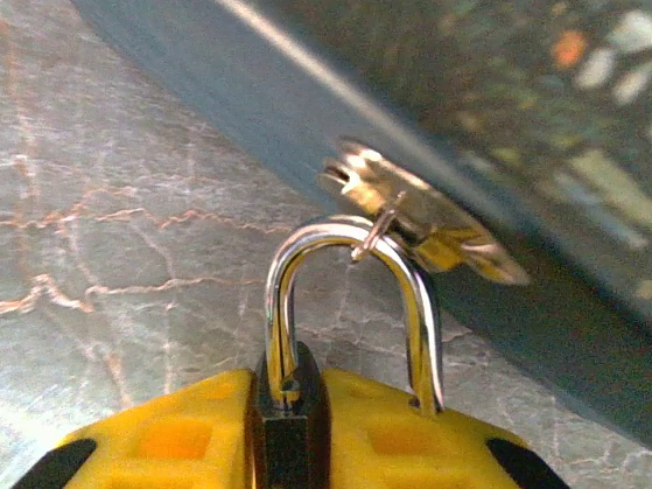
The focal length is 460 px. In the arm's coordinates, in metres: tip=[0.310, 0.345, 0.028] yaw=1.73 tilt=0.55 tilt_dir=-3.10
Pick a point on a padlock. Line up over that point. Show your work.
Padlock: pixel (282, 328)
Where the gripper would land: (291, 390)
Offset right in the image ≈ -0.004 m
Offset up in the image ≈ 0.016 m
Image right, in the arm's axes = (cos(yaw), sin(yaw)) = (cos(1.73), sin(1.73)) = (-0.159, 0.987)
Image up, in the arm's axes = (-sin(yaw), cos(yaw)) = (-0.987, -0.159)
Move = offset right * image right + offset up * image up = -0.004 * (-0.159, 0.987) + 0.016 * (-0.987, -0.159) = (-0.015, -0.006) m
Goal = tip + move = (0.310, 0.345) + (-0.015, -0.006) = (0.295, 0.339) m
Distance to move = sqrt((-0.015)^2 + (-0.006)^2) = 0.016 m
Lined up before the move (within 0.02 m)? 0.016 < 0.02, so yes
